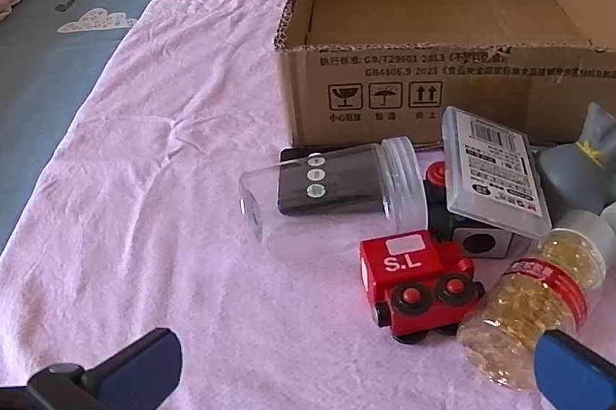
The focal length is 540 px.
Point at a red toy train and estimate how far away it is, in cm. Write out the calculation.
Pixel: (420, 283)
Opposite edges: (368, 296), (472, 273)
Apparent span = √((472 - 368)² + (296 - 273)²) = 107 px
Real span ≈ 5.0 cm
Depth = focal length · real span / apparent span = 540 · 5.0 / 107 = 25.2 cm
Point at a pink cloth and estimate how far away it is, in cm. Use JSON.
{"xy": [129, 240], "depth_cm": 30.3}
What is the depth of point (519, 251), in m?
0.29
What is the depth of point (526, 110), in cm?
33.2
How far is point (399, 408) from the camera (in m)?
0.23
